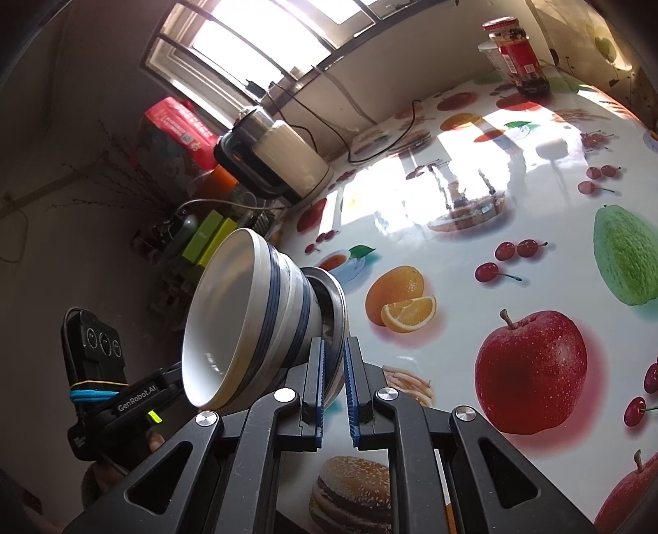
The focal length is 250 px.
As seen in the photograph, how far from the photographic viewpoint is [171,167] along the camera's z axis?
61.8 cm

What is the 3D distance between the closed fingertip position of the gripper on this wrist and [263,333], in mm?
43

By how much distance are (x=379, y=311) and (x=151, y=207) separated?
101.8 centimetres

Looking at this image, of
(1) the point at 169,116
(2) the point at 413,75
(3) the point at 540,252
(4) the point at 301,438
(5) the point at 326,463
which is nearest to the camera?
(4) the point at 301,438

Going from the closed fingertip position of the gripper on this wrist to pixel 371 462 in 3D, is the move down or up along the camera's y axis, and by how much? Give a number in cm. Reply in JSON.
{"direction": "down", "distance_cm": 10.3}

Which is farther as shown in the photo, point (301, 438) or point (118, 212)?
point (118, 212)

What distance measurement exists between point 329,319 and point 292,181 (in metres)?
0.43

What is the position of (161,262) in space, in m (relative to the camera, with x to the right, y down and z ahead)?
(-0.618, -0.060, 0.785)

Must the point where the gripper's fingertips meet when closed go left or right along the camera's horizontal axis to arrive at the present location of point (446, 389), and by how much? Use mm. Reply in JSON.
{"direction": "right", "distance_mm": 82}

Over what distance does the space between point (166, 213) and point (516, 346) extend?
110.9cm

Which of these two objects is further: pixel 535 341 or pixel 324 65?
pixel 324 65

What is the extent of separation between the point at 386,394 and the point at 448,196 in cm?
24.7

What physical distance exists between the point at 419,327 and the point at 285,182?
1.374 ft

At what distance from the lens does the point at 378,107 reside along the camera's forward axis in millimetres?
527

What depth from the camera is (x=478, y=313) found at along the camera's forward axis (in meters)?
0.17

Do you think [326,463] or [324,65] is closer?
[326,463]

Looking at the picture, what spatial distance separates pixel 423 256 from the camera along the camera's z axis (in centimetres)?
23.5

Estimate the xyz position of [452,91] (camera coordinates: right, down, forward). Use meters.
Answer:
(0.272, -0.409, 0.389)

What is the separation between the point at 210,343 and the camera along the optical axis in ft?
0.54

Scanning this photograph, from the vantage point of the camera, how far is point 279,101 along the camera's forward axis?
56.5 centimetres

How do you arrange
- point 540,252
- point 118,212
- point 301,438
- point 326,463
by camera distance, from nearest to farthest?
1. point 301,438
2. point 540,252
3. point 326,463
4. point 118,212

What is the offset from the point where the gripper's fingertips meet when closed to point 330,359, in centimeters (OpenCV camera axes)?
(0.0, 0.4, -0.6)

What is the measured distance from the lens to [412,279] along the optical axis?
22.9 centimetres

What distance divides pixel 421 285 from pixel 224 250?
6.59 inches

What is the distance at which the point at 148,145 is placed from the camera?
0.57 meters

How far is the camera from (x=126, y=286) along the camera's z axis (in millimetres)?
855

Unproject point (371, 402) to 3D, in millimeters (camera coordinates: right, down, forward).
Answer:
(14, 40, 75)
